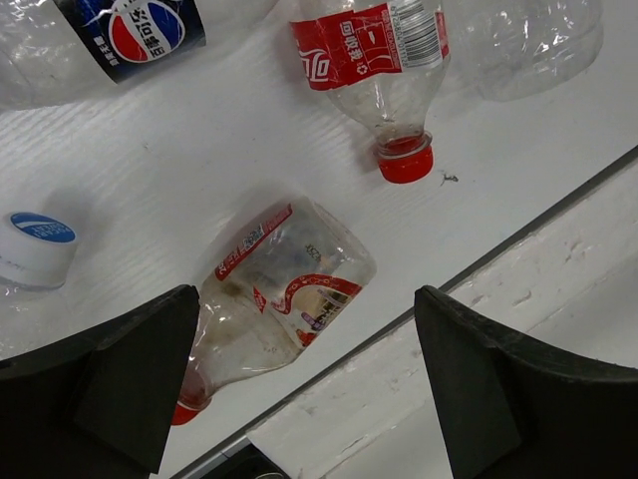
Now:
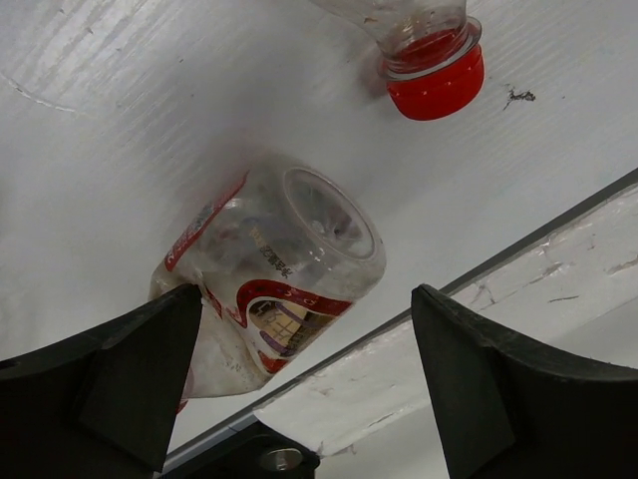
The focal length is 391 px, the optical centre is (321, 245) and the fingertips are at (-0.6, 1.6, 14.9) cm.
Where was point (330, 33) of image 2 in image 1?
[344, 132]
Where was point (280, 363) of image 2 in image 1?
[311, 337]
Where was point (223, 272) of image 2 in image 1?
[277, 272]
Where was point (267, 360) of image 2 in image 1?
[303, 335]
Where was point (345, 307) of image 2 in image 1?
[356, 290]
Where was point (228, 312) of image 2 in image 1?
[272, 305]
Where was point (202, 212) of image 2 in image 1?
[250, 235]
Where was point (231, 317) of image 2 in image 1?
[274, 309]
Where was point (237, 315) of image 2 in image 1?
[282, 305]
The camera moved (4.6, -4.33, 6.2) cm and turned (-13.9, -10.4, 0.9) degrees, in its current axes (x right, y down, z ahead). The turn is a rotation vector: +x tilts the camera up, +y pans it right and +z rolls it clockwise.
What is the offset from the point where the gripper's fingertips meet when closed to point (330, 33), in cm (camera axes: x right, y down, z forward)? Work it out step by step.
Match in image 1: (344, 132)
Lens distortion: small
Corrected for the turn = (344, 132) rotated by (13.9, 10.4, -0.9) degrees = (421, 12)
Shift in x = 421 − 330 = 91 px
Pixels from centre = 421 − 321 = 100 px
Depth = (focal length × move right − pixels from centre × move ahead) ÷ shift = (391 × 4.6 − 100 × 6.2) ÷ 91 = (1798.6 − 620) ÷ 91 = 1178.6 ÷ 91 = 13.0 cm
Right of the camera = (x − centre x) × depth ÷ focal length = (330 − 321) × 13.0 ÷ 391 = 0.3 cm
Down from the camera = (y − centre y) × depth ÷ focal length = (33 − 245) × 13.0 ÷ 391 = -7.0 cm
From the fingertips = (right, down, depth) − fingertips = (0.3, -7.0, 13.0) − (-0.6, 1.6, 14.9) = (0.9, -8.6, -1.9) cm
Between the fingers? no
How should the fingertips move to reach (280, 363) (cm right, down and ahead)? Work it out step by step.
Match in image 1: (311, 337)
Lens distortion: small
Corrected for the turn = (311, 337) rotated by (13.9, 10.4, -0.9) degrees = (383, 240)
Shift in y = 240 − 363 = -123 px
Pixels from centre = 240 − 245 = -5 px
Depth = (focal length × move down − pixels from centre × move ahead) ÷ shift = (391 × (-4.33) − (-5) × 6.2) ÷ (-123) = (-1693.03 − (-31)) ÷ (-123) = -1662.03 ÷ (-123) = 13.5 cm
Right of the camera = (x − centre x) × depth ÷ focal length = (280 − 321) × 13.5 ÷ 391 = -1.4 cm
Down from the camera = (y − centre y) × depth ÷ focal length = (363 − 245) × 13.5 ÷ 391 = 4.1 cm
From the fingertips = (right, down, depth) − fingertips = (-1.4, 4.1, 13.5) − (-0.6, 1.6, 14.9) = (-0.8, 2.5, -1.4) cm
Between the fingers? maybe
